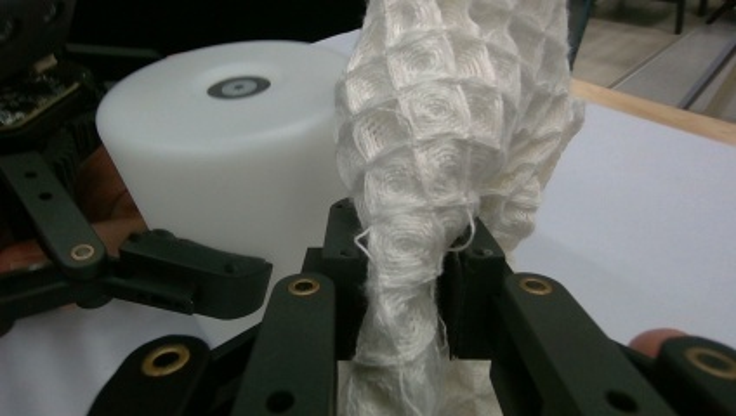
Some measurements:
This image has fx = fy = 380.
Question: I'm trying to tell which is farther from the camera, the waffle cloth near <450, 130> or the spot at <663, 118>.
Answer: The spot at <663, 118>

Question: For the log: distance between the waffle cloth near <450, 130> and the spot at <245, 352>?
Answer: 56 mm

Question: What depth does the camera see the spot at <365, 153> at?
Answer: 78 mm

Question: the spot at <219, 149> or the spot at <446, 337> nearer to camera
Answer: The spot at <446, 337>

Question: How far is the spot at <245, 352> from where the picture was taken?
Answer: 68 mm

Question: depth from camera for the spot at <528, 380>
Answer: 65 mm

